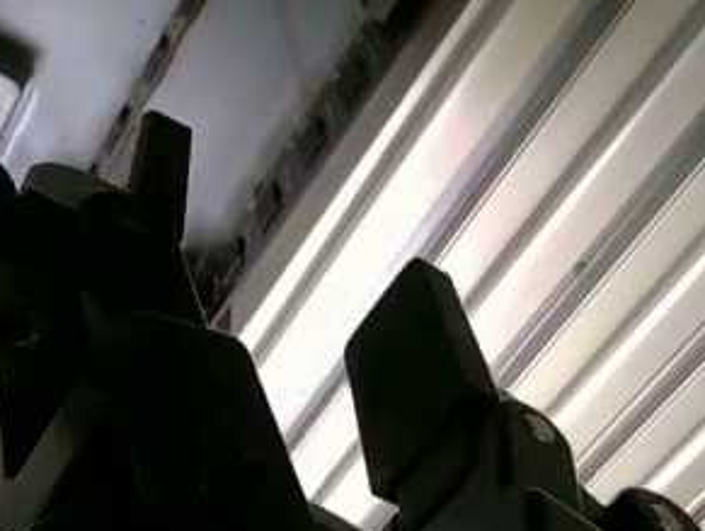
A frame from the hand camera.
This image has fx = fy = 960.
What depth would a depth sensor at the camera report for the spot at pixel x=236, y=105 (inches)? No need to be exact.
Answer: 8 inches
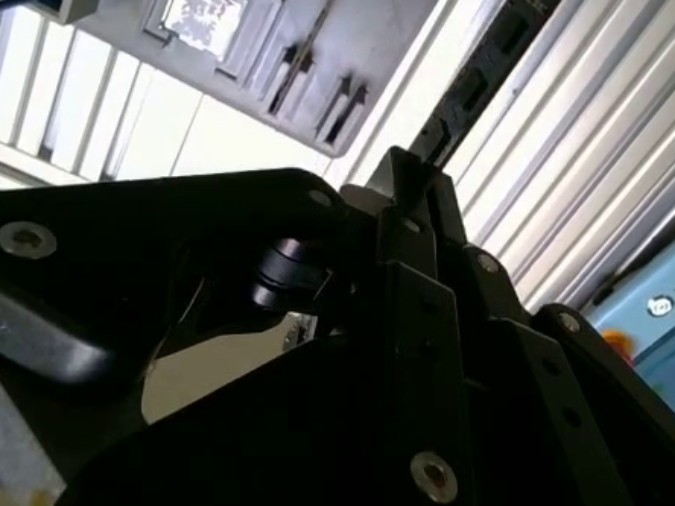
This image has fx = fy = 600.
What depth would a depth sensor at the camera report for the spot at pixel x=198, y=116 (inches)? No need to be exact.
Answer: 14 inches
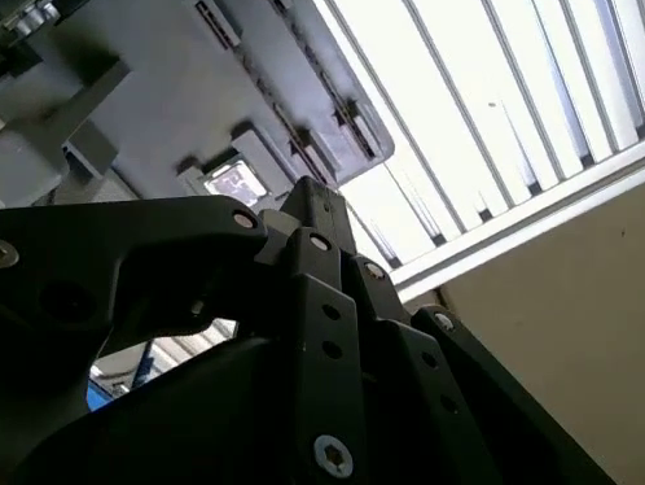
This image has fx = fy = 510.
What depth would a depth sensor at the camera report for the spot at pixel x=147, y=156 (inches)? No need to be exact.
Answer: 13 inches
